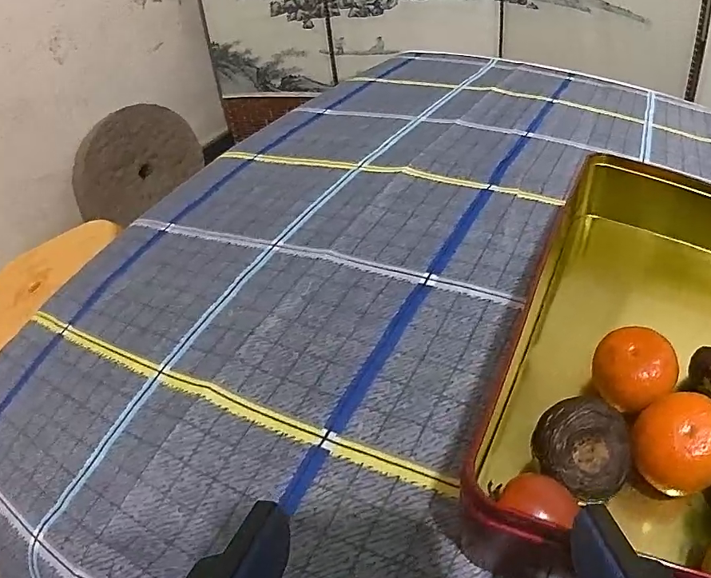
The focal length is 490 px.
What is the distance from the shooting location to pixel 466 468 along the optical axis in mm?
128

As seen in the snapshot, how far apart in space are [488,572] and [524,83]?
0.523 metres

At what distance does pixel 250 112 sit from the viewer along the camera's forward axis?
1.651 m

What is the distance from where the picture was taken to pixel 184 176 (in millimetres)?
1562

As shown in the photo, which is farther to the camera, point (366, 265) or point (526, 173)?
point (526, 173)

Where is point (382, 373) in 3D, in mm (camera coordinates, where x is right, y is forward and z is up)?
(12, 221, -38)

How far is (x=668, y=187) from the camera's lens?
24.8 cm

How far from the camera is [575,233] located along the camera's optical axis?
0.272m

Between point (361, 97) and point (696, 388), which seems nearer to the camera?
point (696, 388)

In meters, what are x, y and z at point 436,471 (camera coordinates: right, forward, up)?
(0.031, 0.179, -0.070)

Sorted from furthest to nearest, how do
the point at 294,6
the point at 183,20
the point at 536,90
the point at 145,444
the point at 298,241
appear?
the point at 183,20 → the point at 294,6 → the point at 536,90 → the point at 298,241 → the point at 145,444

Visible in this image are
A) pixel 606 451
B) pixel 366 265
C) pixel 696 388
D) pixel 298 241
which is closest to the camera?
pixel 606 451

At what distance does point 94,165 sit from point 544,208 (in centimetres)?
138.4

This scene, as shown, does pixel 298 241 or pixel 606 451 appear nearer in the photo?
pixel 606 451

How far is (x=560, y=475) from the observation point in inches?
5.80

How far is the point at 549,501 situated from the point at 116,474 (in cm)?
18.6

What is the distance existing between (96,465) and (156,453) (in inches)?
1.41

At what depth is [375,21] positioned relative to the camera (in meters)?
1.196

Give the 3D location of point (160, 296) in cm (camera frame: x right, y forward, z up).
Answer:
(-12.2, 29.0, -0.1)

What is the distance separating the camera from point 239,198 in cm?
36.7

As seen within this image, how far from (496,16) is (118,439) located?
46.21 inches

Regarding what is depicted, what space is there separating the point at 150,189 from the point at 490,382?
150.1 cm

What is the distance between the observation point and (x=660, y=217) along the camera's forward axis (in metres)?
0.263
